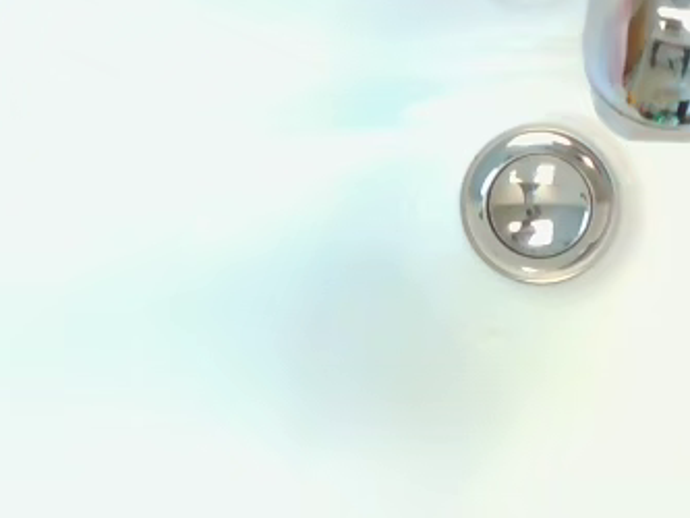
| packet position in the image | Packet not visible |
| direct distance the drain at (541,202)–point (228,137) | 10cm |
